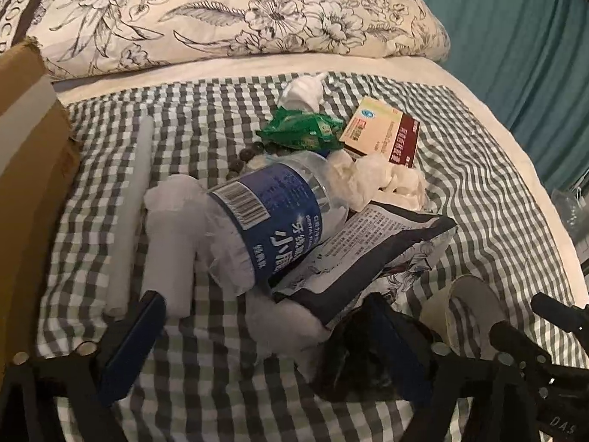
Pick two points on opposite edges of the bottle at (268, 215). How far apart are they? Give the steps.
Real span ≈ 5.2 cm
Endpoints: (246, 174), (293, 261)
Apparent span = √((293 − 246)² + (261 − 174)²) = 99 px
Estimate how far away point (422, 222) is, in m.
0.127
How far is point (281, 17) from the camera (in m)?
0.338
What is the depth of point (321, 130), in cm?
20.4
